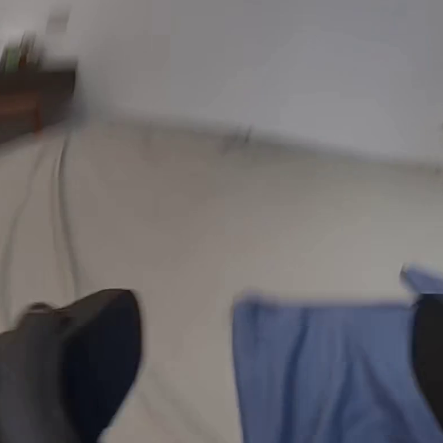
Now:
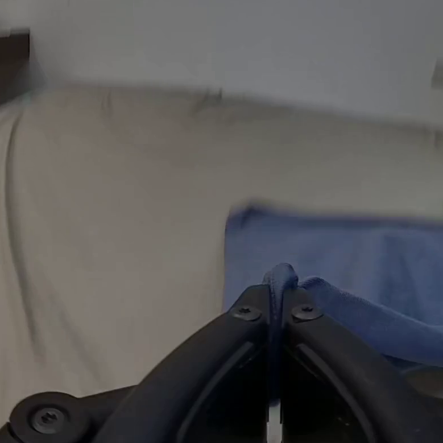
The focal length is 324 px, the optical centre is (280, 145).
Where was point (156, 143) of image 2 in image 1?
[192, 167]
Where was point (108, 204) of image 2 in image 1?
[151, 209]
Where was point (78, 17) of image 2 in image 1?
[123, 55]
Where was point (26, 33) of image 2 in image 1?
[73, 65]
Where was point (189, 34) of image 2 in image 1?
[224, 77]
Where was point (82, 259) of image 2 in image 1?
[128, 245]
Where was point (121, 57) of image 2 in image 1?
[161, 94]
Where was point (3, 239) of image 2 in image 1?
[60, 226]
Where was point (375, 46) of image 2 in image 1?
[391, 90]
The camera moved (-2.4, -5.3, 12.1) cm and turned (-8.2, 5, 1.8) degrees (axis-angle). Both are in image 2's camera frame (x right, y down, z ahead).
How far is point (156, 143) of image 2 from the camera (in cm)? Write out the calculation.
Same point in image 1: (192, 167)
Lens distortion: too large to triangulate
Depth ≈ 81.3 cm
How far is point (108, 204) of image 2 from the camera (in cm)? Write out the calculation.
Same point in image 1: (151, 209)
Lens distortion: too large to triangulate
Depth ≈ 53.1 cm
